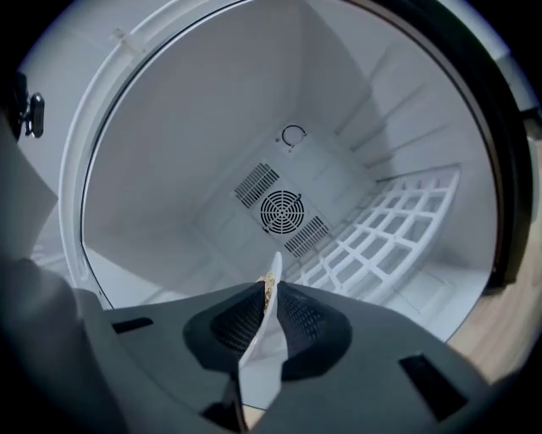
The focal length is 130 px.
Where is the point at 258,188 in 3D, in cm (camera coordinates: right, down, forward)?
(-2.3, -5.9, 24.1)

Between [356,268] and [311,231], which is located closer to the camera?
[356,268]

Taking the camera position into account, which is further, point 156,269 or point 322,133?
point 322,133

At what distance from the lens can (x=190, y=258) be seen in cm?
20.9

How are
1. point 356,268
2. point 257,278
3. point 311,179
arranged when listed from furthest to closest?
point 257,278 → point 311,179 → point 356,268

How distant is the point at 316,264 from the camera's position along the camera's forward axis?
17.5 cm

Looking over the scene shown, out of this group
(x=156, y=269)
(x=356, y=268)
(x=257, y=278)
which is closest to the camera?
(x=356, y=268)

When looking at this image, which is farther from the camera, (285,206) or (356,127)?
(285,206)

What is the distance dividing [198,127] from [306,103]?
0.19 meters

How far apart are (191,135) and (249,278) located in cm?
27.5

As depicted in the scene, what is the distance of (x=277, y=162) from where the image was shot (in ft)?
0.76

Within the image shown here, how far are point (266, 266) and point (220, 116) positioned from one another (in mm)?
267

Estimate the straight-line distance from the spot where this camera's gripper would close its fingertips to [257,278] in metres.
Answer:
0.18

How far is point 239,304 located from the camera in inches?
2.73

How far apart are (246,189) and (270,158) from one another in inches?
2.94

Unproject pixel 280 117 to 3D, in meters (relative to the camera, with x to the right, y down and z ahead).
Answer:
(0.019, -0.194, 0.206)

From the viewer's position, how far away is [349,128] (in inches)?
6.12

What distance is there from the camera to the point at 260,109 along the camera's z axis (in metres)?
0.16

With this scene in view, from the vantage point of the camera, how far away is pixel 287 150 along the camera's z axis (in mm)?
226

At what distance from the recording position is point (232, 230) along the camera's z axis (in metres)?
0.26

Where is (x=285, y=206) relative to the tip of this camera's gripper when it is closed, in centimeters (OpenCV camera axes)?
(3.6, -7.7, 13.1)

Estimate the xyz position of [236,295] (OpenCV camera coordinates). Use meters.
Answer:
(-0.022, 0.050, 0.076)

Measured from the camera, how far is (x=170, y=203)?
0.572 ft

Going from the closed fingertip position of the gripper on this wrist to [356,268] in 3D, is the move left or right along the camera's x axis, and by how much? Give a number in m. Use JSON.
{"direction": "right", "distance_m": 0.092}

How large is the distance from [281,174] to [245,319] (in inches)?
8.88

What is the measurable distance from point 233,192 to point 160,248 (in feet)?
0.54

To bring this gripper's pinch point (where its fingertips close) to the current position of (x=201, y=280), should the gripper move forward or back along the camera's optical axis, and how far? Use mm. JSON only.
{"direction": "forward", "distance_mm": 90}
